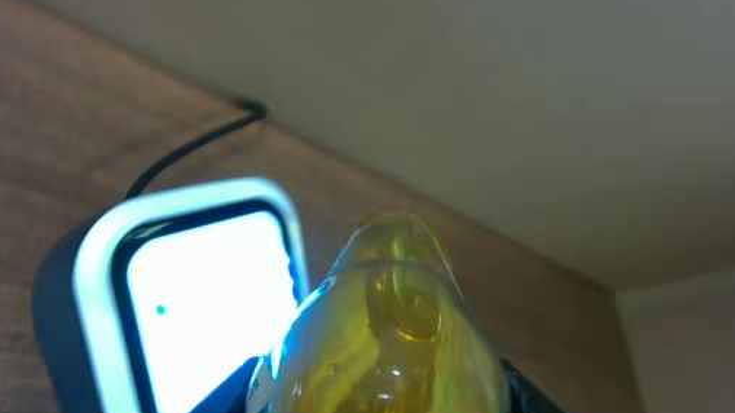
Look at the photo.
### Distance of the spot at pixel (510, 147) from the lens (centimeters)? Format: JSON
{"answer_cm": 37.4}

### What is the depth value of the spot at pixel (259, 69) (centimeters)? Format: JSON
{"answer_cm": 29.1}

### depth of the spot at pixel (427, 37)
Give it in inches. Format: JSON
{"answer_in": 10.7}

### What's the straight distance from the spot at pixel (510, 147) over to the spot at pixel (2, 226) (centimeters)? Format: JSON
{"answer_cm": 32.4}

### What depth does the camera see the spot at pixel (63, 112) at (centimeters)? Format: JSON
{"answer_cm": 23.3}

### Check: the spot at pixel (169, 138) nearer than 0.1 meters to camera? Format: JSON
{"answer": false}

